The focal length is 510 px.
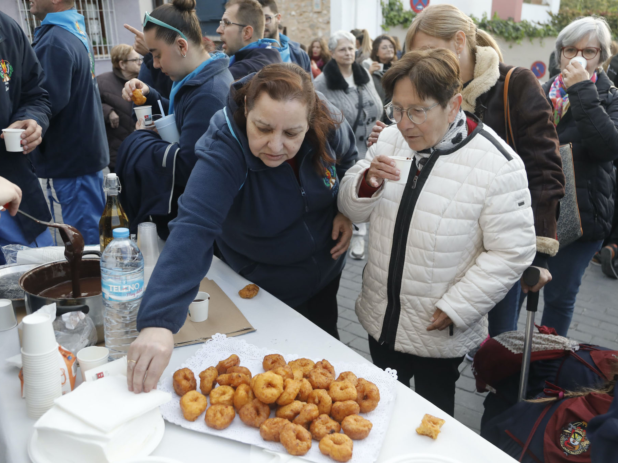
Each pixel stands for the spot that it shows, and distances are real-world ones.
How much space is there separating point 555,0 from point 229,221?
18.4m

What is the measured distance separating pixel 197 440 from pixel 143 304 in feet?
1.32

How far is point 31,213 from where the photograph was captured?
273 centimetres

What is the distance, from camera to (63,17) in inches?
127

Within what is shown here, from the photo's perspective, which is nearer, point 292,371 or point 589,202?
point 292,371

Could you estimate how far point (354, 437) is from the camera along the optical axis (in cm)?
127

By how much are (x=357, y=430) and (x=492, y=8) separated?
50.5ft

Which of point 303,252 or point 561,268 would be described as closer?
point 303,252

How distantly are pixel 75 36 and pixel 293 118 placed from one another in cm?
229

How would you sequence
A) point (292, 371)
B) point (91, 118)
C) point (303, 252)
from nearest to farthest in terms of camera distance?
point (292, 371), point (303, 252), point (91, 118)

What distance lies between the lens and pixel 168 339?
4.56ft

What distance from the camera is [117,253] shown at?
1568 millimetres

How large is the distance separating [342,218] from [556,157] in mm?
968

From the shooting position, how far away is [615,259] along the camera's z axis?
500 centimetres

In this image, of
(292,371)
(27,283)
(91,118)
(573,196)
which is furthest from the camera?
(91,118)

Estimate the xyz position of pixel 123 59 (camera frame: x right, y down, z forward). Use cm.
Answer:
(-180, -167, 495)

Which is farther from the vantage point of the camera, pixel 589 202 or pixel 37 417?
pixel 589 202

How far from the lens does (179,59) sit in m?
2.62

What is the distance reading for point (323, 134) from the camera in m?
1.95

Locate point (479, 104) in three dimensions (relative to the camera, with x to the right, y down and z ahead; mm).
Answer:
(802, -594, 2362)

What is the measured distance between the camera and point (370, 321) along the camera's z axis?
2.13m

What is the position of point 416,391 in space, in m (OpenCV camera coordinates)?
(0.48, 0.72, 2.26)

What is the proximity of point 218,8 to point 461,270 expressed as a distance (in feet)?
30.2
